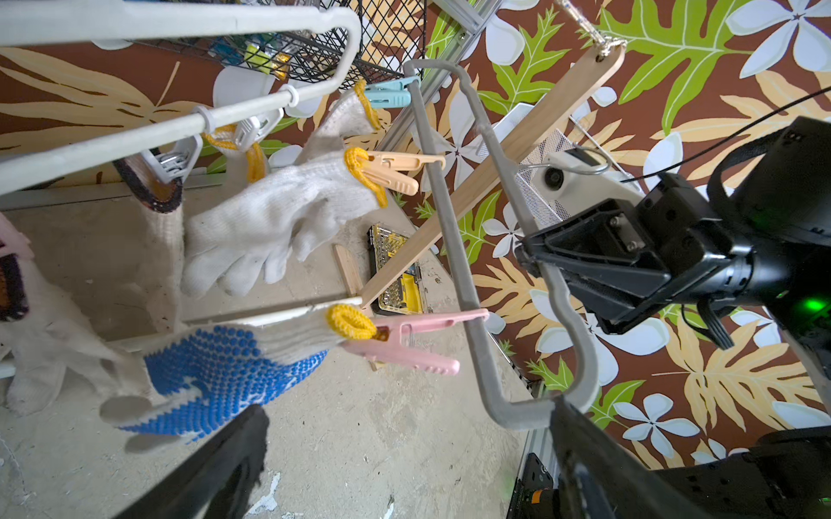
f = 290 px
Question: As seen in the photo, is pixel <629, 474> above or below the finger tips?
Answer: below

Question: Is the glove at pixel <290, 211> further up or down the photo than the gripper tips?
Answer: up

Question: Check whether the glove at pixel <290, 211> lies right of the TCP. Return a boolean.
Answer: false

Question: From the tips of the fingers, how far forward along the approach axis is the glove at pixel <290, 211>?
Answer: 16.3 cm

